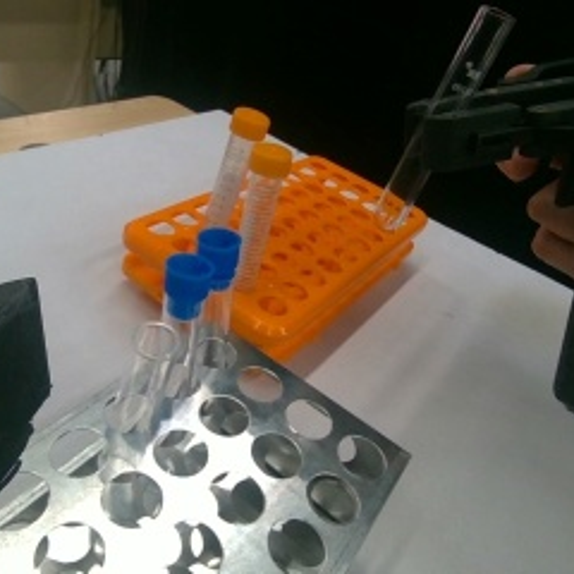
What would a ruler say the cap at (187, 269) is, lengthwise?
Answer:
2.1 cm.
